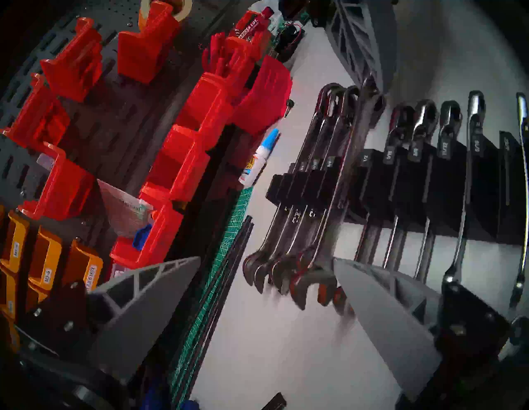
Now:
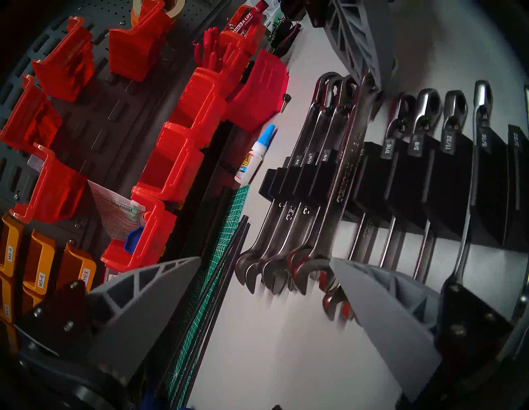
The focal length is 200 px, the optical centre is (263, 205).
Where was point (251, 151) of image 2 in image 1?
[255, 154]
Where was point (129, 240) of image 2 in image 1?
[137, 237]
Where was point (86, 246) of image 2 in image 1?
[92, 243]
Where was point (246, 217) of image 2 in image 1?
[249, 218]
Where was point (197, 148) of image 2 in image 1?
[203, 150]
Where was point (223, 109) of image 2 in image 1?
[229, 113]
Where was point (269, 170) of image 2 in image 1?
[275, 176]
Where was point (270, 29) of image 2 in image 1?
[275, 34]
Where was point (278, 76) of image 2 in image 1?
[282, 83]
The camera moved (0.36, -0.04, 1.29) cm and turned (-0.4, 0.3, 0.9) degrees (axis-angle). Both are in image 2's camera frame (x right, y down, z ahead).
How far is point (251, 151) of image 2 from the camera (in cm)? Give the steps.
In image 1: (255, 154)
Lens distortion: small
Without the rotation = (255, 154) rotated by (0.4, -0.3, -0.9) degrees = (253, 153)
Parallax in x = 253 - 251 = 2 px, too small to triangulate
Depth: about 32.2 cm
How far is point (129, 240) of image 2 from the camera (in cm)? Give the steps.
In image 1: (137, 237)
Lens distortion: too large to triangulate
Depth: about 27.2 cm
